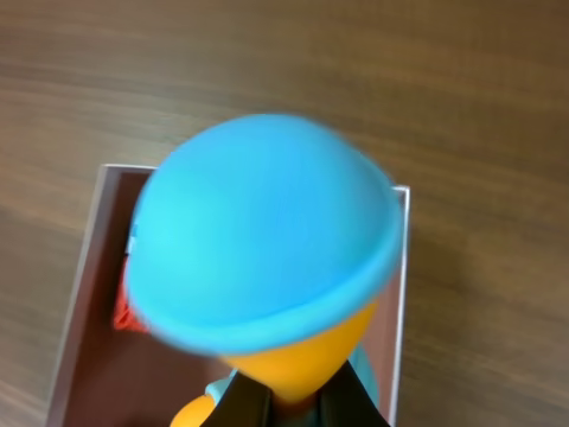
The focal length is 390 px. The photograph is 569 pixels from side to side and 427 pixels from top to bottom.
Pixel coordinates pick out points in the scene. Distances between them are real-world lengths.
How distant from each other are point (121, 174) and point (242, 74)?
0.507 feet

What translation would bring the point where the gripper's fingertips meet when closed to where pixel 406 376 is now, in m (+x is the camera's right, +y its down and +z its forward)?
(0.083, 0.081, 0.173)

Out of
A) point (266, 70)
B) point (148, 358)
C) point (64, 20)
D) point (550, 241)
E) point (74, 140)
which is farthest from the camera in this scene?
point (64, 20)

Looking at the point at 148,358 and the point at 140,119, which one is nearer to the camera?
the point at 148,358

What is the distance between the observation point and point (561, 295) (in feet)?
0.847

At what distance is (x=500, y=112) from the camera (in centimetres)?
29.3

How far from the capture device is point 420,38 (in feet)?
1.051

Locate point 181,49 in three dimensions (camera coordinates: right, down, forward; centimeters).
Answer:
(-9.7, -15.6, 36.8)

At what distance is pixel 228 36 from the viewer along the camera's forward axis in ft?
1.181

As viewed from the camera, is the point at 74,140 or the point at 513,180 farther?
the point at 74,140

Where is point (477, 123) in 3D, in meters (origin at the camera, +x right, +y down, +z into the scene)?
(0.152, -0.070, 0.295)

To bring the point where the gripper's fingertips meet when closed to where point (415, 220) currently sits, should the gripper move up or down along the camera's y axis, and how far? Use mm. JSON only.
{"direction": "up", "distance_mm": 30}

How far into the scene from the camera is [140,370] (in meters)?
0.297

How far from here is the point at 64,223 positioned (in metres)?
0.351

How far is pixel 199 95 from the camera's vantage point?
0.352m

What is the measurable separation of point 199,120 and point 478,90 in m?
0.236

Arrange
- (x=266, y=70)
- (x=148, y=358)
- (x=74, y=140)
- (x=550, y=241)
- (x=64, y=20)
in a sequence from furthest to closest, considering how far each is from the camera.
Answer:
(x=64, y=20) > (x=74, y=140) > (x=266, y=70) > (x=148, y=358) > (x=550, y=241)

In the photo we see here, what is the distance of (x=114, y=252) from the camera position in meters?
0.250

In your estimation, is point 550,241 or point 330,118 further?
point 330,118

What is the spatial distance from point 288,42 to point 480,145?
0.616 ft

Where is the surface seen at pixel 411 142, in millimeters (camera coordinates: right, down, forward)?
(102, -56, 303)

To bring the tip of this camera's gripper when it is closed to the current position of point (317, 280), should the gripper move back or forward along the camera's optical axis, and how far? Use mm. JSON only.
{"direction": "back", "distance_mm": 42}

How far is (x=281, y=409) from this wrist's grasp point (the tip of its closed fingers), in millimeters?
23

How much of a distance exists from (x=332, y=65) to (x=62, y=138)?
26.3cm

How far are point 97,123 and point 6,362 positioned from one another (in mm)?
222

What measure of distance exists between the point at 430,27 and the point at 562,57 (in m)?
0.105

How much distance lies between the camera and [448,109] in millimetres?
302
